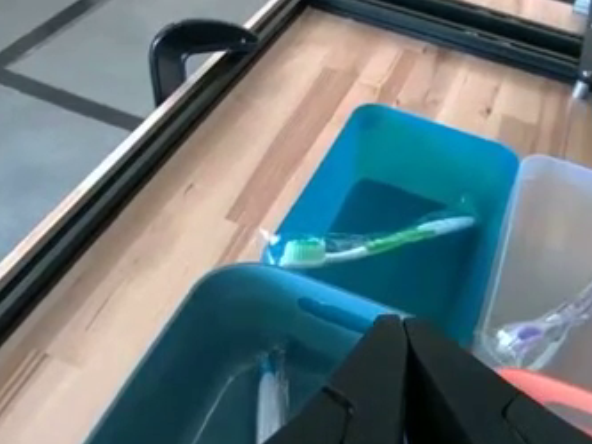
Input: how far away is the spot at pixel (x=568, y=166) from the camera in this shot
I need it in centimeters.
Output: 39.8 centimeters
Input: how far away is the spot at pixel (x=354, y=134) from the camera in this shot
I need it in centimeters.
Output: 44.2 centimeters
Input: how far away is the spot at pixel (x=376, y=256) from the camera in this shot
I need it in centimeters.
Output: 40.1 centimeters
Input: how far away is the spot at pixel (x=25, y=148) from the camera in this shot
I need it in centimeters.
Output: 174.0 centimeters
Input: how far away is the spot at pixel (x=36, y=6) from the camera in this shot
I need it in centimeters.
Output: 229.6 centimeters
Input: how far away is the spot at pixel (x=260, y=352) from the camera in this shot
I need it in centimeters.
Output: 34.1 centimeters
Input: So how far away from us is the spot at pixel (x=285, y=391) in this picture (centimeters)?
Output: 33.0 centimeters
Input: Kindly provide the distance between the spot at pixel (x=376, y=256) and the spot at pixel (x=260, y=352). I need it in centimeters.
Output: 11.1 centimeters
